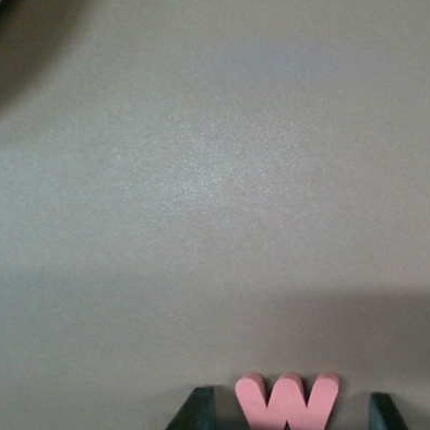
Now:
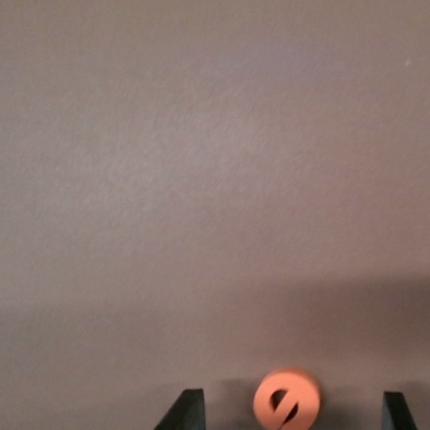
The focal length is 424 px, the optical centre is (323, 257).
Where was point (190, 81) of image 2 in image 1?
[379, 276]
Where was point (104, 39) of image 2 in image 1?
[289, 220]
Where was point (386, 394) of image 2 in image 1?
on the gripper
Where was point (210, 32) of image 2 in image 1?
[407, 226]
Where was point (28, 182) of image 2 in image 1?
[188, 360]
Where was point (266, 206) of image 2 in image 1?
out of view
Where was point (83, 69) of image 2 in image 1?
[263, 248]
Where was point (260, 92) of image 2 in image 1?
out of view
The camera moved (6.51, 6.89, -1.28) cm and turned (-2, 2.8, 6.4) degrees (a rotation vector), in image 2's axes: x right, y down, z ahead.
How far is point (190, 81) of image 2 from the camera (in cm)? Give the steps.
Match in image 1: (379, 276)
Lens distortion: small
With the camera's turn undone = (379, 276) rotated by (2, -2.8, -6.4) degrees = (359, 256)
Shift in y = 256 - 81 = 175 px
Pixels from centre = 256 - 257 = -1 px
Depth = (focal length * move down - pixels from centre * move ahead) / shift = (424 * 6.89 - (-1) * (-1.28)) / 175 = (2921.36 - 1.28) / 175 = 2920.08 / 175 = 16.7 cm
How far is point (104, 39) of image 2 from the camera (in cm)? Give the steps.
Match in image 1: (289, 220)
Lens distortion: small
With the camera's turn undone = (289, 220) rotated by (2, -2.8, -6.4) degrees = (263, 210)
Shift in y = 210 - 39 = 171 px
Pixels from centre = 210 - 257 = -47 px
Depth = (focal length * move down - pixels from centre * move ahead) / shift = (424 * 6.89 - (-47) * (-1.28)) / 171 = (2921.36 - 60.16) / 171 = 2861.2 / 171 = 16.7 cm
